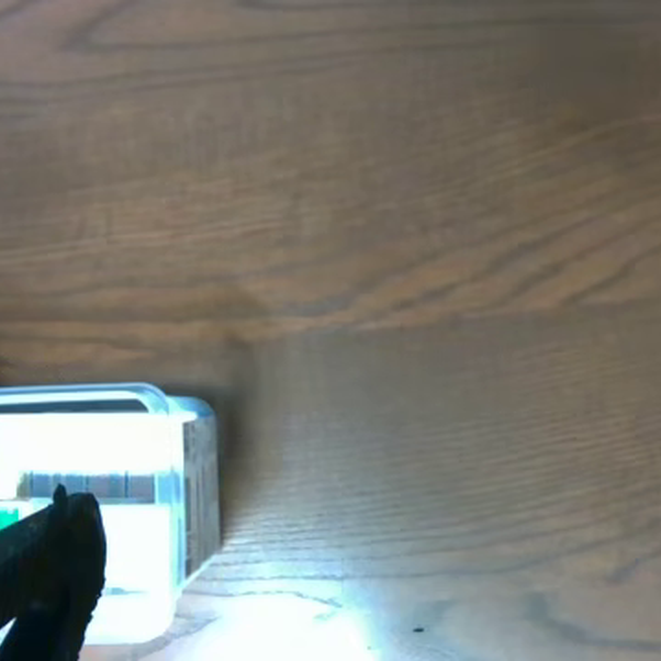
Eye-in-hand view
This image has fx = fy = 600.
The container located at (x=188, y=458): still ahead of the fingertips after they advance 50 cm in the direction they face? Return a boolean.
False

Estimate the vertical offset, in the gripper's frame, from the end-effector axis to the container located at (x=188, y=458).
Down 15.0 cm.

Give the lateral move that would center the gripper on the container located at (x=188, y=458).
Left 12.7 cm.

